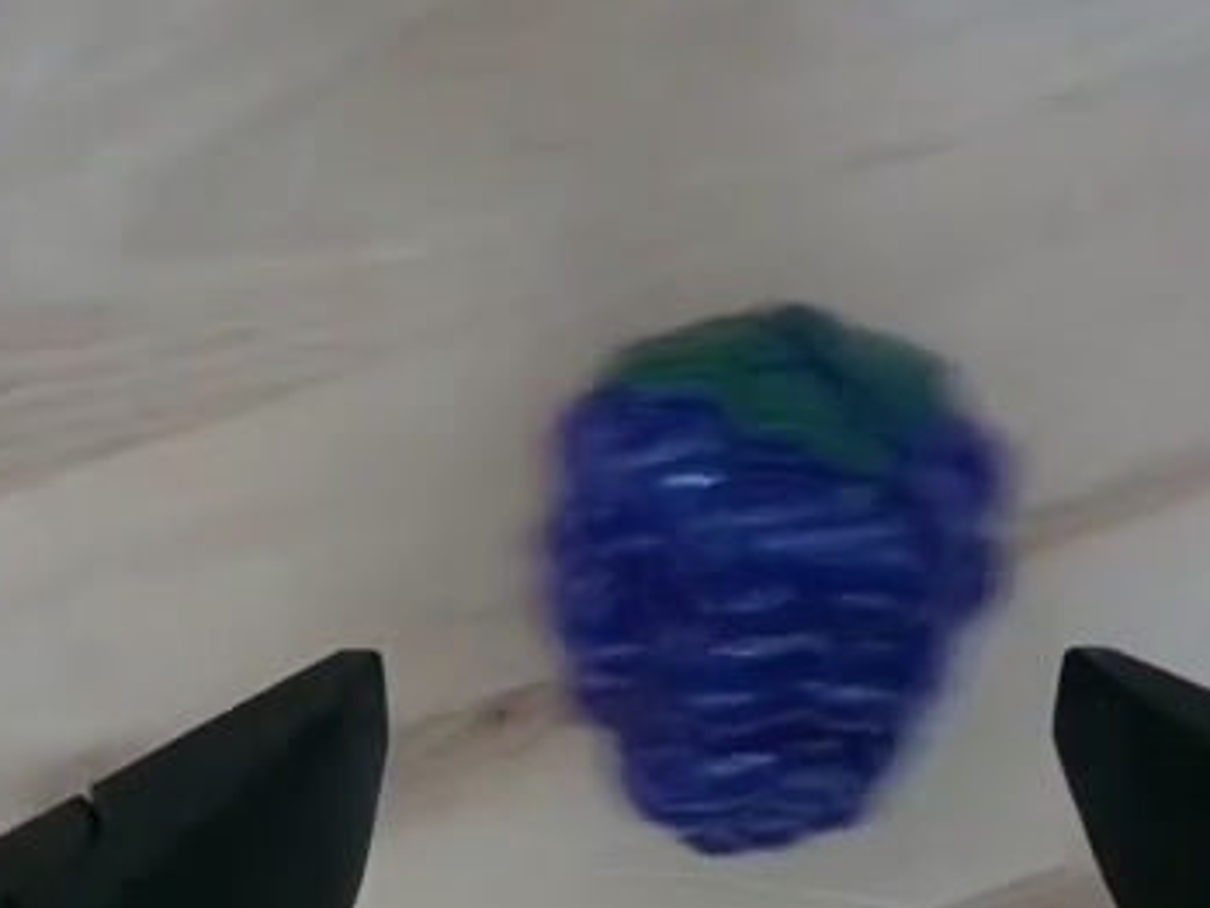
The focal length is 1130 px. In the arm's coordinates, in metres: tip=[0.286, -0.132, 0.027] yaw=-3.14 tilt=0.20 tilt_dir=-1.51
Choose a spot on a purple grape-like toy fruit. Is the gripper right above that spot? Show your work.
Purple grape-like toy fruit: at (778, 466)
Where the gripper would land: (733, 707)
Offset right in the image ~ 0.003 m
Offset up in the image ~ 0.024 m
Image right, in the arm's axes = (cos(yaw), sin(yaw)) = (cos(-3.14), sin(-3.14)) = (-1.000, -0.002)
Image up, in the arm's axes = (-sin(yaw), cos(yaw)) = (0.002, -1.000)
Move = offset right * image right + offset up * image up = 0.003 * (-1.000, -0.002) + 0.024 * (0.002, -1.000) = (-0.003, -0.024) m
New position = tip + move = (0.286, -0.132) + (-0.003, -0.024) = (0.283, -0.156) m
Length of the move = sqrt((-0.003)**2 + (-0.024)**2) = 0.024 m
Lined up (within 0.02 m)? 0.024 >= 0.02, so no
